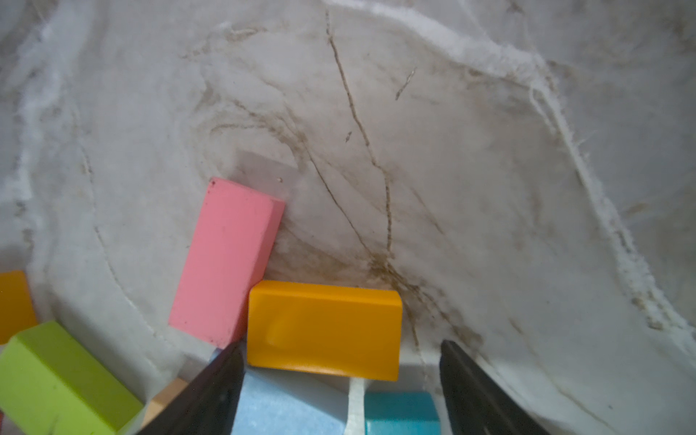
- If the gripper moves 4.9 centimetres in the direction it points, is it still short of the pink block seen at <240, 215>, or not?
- no
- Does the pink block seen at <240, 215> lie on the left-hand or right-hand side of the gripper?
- left
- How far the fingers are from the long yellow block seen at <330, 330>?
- roughly 1.1 centimetres
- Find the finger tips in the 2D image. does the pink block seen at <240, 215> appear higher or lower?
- higher
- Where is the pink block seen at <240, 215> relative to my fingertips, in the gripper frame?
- left: 4.1 centimetres, up: 4.6 centimetres and forward: 2.2 centimetres
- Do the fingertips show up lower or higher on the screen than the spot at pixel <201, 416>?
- higher
